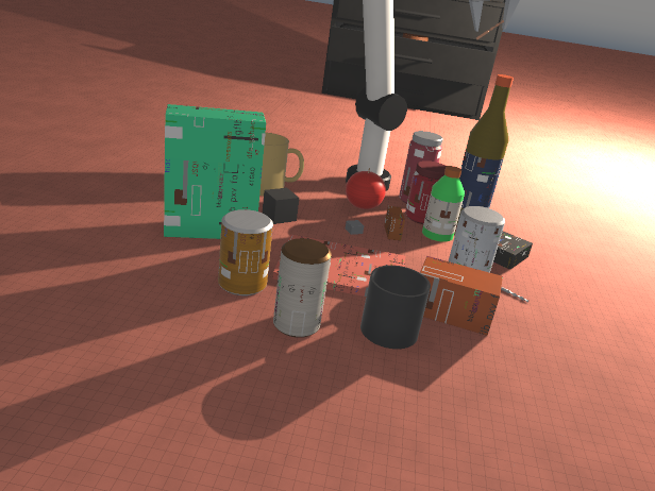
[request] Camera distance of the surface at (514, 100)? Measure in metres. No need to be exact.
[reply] 2.46 metres.
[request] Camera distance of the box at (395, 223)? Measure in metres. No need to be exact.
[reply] 1.10 metres.
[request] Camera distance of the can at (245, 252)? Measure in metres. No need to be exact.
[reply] 0.84 metres.
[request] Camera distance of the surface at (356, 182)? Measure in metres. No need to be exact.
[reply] 1.19 metres.
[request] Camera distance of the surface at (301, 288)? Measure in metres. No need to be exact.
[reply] 0.76 metres.
